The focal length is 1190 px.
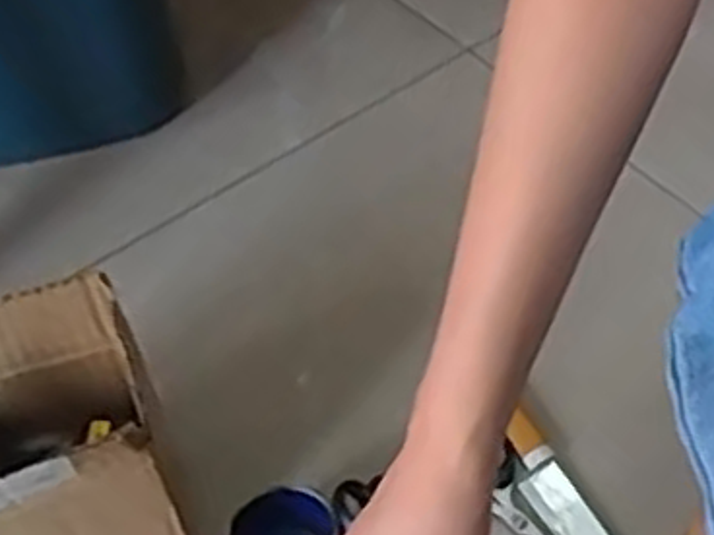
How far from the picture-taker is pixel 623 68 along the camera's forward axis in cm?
45.2

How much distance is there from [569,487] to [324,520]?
0.143 meters

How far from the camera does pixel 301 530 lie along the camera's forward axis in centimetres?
64.6

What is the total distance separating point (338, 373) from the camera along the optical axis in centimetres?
75.2

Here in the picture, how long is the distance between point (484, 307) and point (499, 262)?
1.9cm

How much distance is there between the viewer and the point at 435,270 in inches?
30.89

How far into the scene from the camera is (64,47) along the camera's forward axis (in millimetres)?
852

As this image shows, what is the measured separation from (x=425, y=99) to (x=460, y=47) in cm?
6.4

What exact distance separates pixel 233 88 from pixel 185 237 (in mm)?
153

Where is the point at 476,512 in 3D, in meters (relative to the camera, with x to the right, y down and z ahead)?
(0.050, 0.102, 0.484)

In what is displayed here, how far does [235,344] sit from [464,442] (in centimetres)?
32.2

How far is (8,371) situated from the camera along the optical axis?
645 mm

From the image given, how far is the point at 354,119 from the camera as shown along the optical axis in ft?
2.963

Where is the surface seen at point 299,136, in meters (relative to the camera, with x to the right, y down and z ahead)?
(-0.039, -0.094, 0.898)

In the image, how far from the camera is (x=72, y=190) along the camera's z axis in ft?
2.913

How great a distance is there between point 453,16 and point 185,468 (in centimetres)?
43.8

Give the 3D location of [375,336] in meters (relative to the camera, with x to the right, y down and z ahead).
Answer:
(0.013, 0.044, 0.762)

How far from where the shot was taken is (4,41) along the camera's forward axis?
0.830 meters
